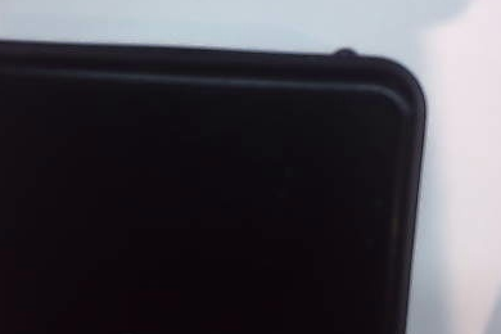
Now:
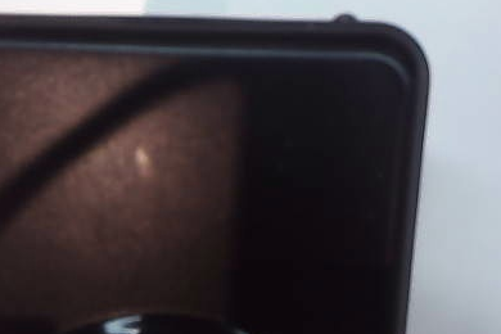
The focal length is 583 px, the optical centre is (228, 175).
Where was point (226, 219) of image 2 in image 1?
moved
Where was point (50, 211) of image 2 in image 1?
moved
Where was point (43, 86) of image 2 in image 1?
moved
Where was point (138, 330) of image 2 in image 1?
moved
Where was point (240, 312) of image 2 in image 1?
moved
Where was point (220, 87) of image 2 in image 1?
moved
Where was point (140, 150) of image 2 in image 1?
moved
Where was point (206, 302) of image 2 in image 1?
moved
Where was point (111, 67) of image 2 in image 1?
moved
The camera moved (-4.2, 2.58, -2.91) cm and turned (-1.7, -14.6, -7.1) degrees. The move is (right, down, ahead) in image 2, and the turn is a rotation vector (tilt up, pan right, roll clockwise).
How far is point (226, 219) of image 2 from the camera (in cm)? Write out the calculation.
In image 1: it moved, so can't triangulate
Depth by eye: about 8.0 cm
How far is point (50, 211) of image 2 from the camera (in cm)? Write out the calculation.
In image 1: it moved, so can't triangulate
Depth by eye: about 8.2 cm
